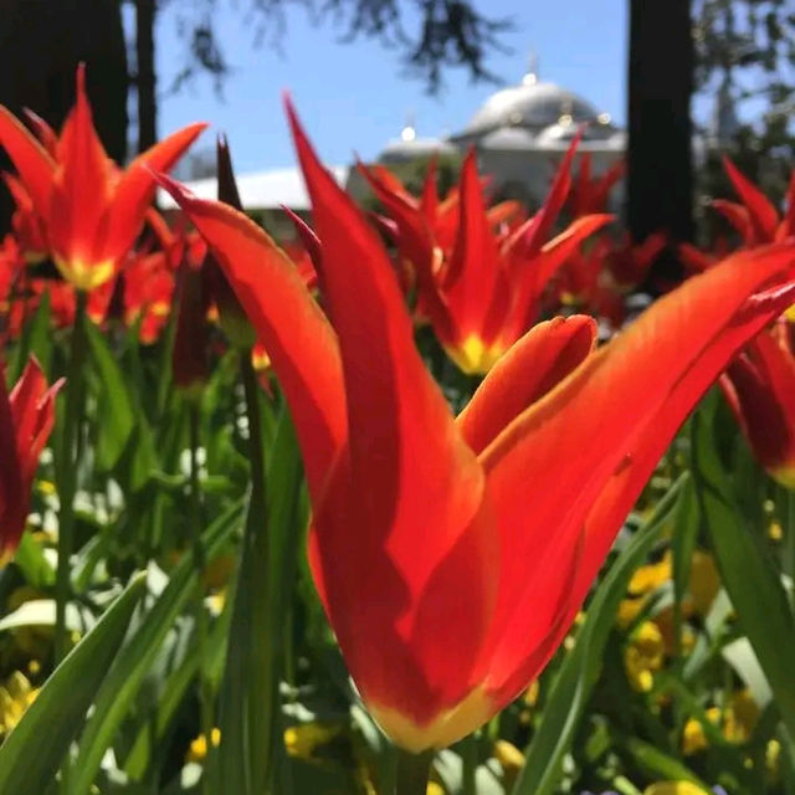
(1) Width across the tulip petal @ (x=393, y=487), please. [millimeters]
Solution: 21
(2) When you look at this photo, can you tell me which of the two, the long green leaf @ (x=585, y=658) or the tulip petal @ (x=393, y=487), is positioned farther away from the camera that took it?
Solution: long green leaf
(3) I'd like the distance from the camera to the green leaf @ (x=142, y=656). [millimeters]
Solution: 386
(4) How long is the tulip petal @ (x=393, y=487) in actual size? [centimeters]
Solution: 9
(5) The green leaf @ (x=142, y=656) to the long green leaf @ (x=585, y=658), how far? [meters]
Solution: 0.09
